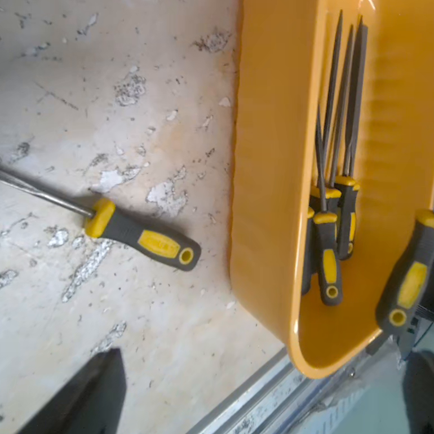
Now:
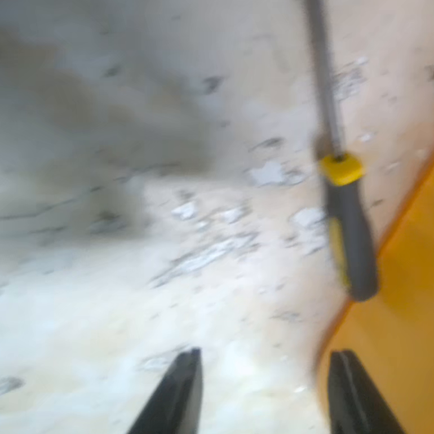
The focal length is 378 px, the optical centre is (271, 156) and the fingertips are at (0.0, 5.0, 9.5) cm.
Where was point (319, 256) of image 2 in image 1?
[186, 212]
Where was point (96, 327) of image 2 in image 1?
[38, 349]
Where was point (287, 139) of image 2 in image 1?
[109, 151]
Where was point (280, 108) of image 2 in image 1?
[89, 134]
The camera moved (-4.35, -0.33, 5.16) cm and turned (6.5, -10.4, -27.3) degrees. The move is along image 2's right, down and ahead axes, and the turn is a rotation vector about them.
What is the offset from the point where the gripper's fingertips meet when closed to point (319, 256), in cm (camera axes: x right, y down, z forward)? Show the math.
Match in image 1: (186, 212)
Lens distortion: small
With the camera's turn undone = (186, 212) rotated by (-6.5, 10.4, 27.3) degrees = (227, 224)
Parallax in x = 227 - 319 = -92 px
Pixels from centre = 227 - 271 = -44 px
Depth = (focal length * move right - pixels from centre * move ahead) / parallax = (378 * (-4.35) - (-44) * 5.16) / (-92) = (-1644.3 - (-227.04)) / (-92) = -1417.26 / (-92) = 15.4 cm
Right of the camera ≈ 2.0 cm
Down from the camera ≈ 3.8 cm
Offset = (right, down, depth) - fingertips = (2.0, 3.8, 15.4) - (0.0, 5.0, 9.5) = (2.0, -1.2, 5.9) cm
Between the fingers? no
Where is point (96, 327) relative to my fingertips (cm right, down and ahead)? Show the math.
Match in image 1: (38, 349)
Lens distortion: small, but non-square pixels can throw off triangulation
Estimated depth ≈ 12.5 cm
Right of the camera ≈ -5.7 cm
Down from the camera ≈ 5.3 cm
Offset = (right, down, depth) - fingertips = (-5.7, 5.3, 12.5) - (0.0, 5.0, 9.5) = (-5.7, 0.3, 3.0) cm
Between the fingers? no
